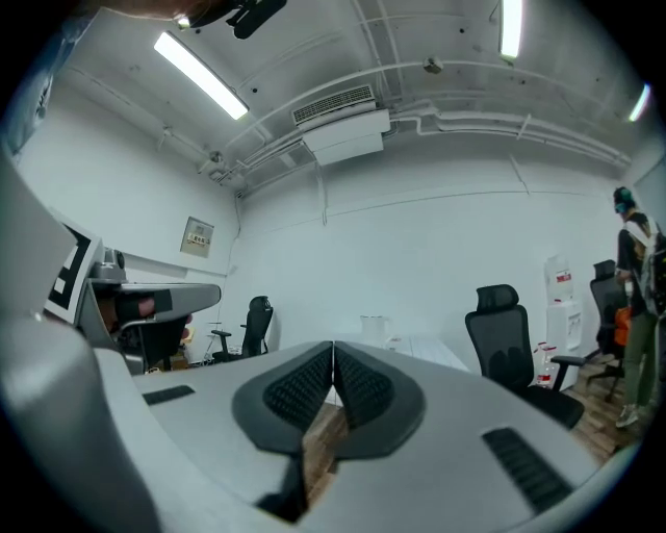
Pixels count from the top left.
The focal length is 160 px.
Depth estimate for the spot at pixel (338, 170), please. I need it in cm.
about 203.5 cm
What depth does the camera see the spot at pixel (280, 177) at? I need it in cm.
about 229.5 cm
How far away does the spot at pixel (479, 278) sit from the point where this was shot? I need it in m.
about 1.091 m
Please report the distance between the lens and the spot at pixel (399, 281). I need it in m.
about 1.378 m
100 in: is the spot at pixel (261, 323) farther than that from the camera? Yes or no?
no
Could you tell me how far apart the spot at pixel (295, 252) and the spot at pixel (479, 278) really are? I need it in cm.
about 197.2 cm
